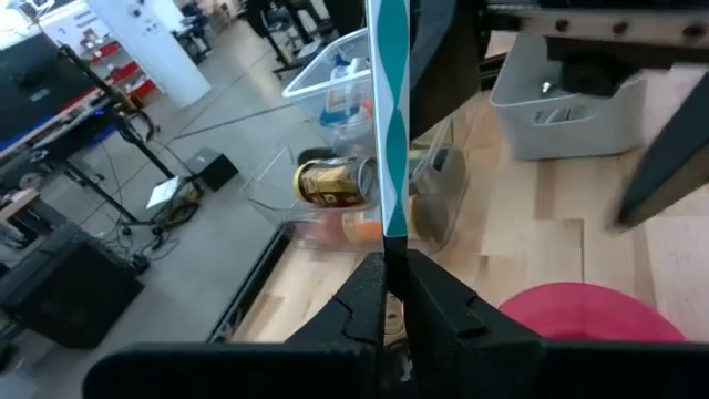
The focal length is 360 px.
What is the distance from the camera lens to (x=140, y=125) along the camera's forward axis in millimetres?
3509

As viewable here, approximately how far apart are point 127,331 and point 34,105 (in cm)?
162.7

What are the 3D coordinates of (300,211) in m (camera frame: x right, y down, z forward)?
(-0.071, 0.010, 0.451)

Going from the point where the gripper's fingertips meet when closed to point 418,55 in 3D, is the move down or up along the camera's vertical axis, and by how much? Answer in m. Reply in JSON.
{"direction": "up", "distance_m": 0.076}

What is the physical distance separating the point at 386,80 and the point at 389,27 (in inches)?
0.51

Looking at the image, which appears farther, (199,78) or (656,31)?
(199,78)

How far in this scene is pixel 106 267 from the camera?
89.66 inches

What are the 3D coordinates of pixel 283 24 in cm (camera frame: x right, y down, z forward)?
(-94.1, -224.4, 449.9)

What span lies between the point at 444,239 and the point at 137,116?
3806 millimetres

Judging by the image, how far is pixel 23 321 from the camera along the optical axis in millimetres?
1921

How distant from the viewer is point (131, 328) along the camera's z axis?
217.9 cm

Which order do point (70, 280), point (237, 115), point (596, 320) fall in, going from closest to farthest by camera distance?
point (596, 320) < point (70, 280) < point (237, 115)

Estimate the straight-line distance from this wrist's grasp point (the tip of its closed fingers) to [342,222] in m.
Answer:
0.308

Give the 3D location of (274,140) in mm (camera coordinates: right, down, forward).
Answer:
(-763, -575, 3282)

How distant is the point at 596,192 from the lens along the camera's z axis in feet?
1.121

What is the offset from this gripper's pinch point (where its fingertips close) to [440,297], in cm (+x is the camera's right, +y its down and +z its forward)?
(0.7, 0.0, -3.5)

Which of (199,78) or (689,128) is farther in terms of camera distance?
(199,78)

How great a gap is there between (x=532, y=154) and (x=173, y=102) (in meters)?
5.401

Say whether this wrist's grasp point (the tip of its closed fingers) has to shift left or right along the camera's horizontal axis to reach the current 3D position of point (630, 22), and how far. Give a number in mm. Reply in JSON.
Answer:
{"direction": "right", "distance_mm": 85}

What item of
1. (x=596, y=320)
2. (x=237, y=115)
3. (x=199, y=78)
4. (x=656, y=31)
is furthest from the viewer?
(x=199, y=78)

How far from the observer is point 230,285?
2.041m

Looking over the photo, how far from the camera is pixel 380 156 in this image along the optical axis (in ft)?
0.307

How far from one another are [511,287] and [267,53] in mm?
5513

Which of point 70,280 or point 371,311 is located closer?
point 371,311

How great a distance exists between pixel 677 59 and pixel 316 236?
382 mm

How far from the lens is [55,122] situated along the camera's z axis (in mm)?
2490

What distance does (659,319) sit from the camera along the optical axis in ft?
0.684
